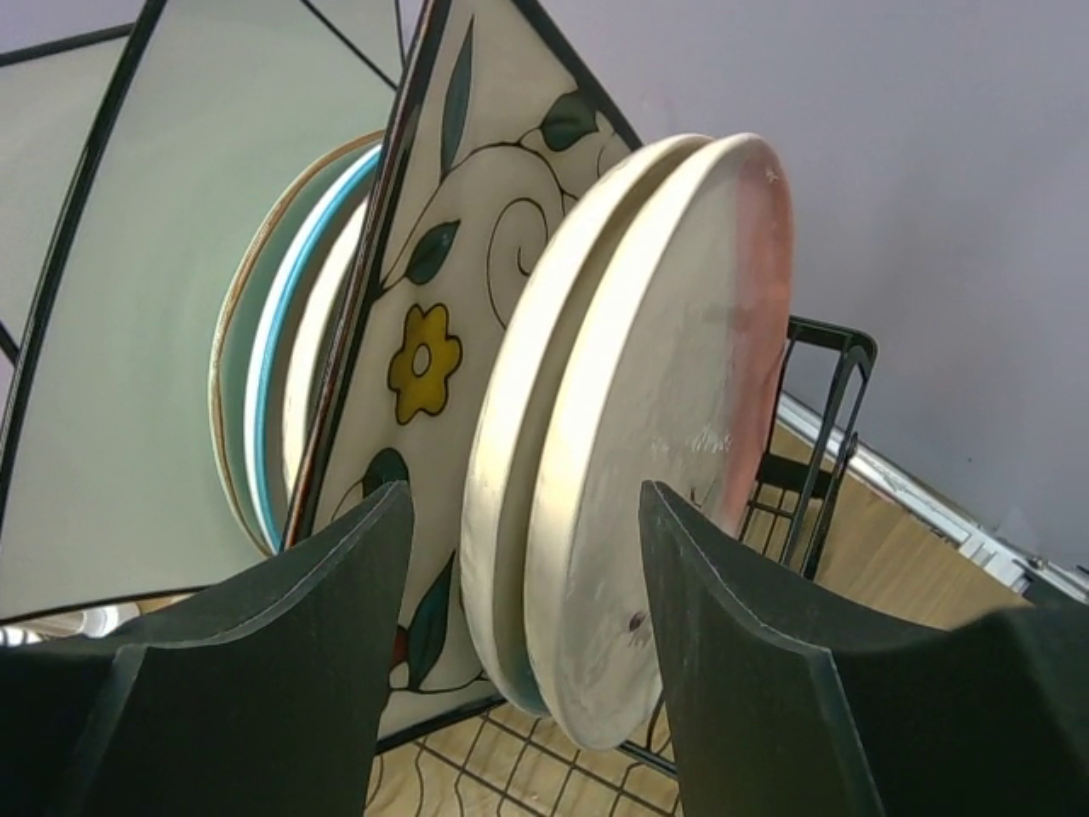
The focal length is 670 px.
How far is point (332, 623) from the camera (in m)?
0.10
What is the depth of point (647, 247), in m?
0.15
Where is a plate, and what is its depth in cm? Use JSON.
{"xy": [701, 262], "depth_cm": 19.3}
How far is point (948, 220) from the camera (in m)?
0.37
